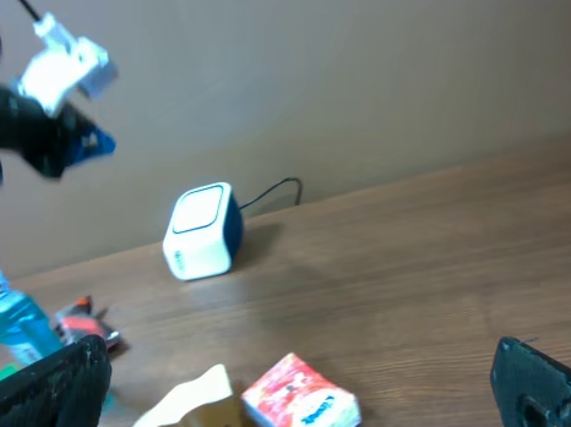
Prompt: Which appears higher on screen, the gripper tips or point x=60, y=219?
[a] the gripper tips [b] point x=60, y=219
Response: [b]

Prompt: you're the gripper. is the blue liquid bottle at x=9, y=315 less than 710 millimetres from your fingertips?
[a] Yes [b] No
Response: [a]

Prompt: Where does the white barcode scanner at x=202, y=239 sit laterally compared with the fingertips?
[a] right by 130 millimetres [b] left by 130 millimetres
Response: [b]

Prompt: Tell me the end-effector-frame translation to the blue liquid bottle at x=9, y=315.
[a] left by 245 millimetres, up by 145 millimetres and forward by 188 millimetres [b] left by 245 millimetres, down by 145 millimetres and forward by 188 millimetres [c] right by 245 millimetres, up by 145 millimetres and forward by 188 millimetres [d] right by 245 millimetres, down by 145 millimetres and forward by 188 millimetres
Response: [b]

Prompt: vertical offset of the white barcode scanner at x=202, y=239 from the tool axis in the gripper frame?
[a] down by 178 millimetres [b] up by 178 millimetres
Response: [a]

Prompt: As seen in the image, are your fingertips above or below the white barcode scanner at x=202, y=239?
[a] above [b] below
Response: [b]

